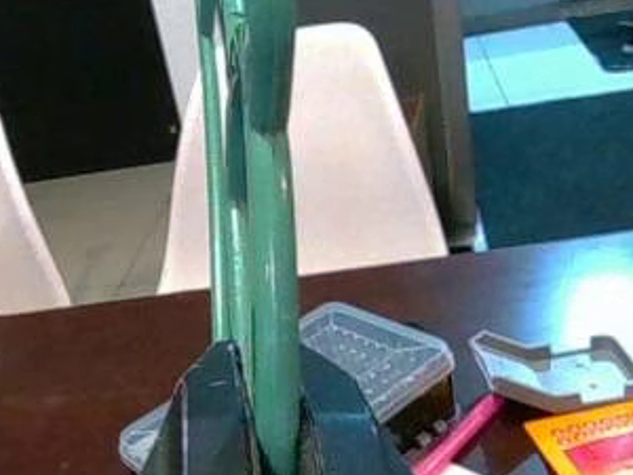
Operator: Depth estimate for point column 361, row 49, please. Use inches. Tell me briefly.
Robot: From the lens, point column 361, row 49 is about 41.1 inches away.
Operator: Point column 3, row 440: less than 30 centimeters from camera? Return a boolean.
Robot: false
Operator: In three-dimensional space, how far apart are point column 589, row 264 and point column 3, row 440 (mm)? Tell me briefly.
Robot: As the crow flies, point column 589, row 264 to point column 3, row 440 is 395 millimeters.
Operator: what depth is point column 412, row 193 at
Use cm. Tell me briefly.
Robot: Point column 412, row 193 lies at roughly 102.7 centimeters from the camera.
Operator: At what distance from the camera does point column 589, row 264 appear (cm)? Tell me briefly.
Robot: In this image, the depth of point column 589, row 264 is roughly 59.1 centimeters.
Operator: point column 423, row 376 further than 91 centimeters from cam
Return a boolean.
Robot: false
